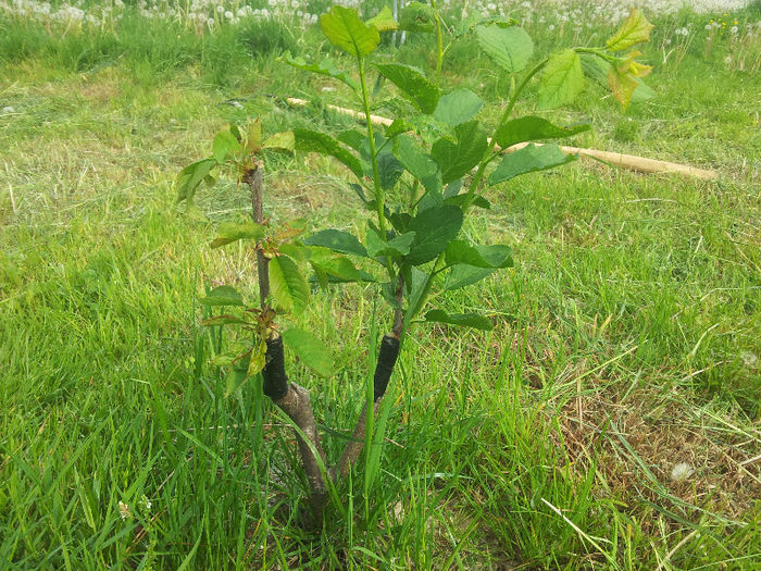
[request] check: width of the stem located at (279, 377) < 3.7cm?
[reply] Yes
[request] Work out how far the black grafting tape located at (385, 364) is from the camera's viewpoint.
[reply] Roughly 76.8cm
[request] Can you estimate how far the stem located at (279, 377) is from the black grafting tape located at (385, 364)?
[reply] Roughly 11.3cm
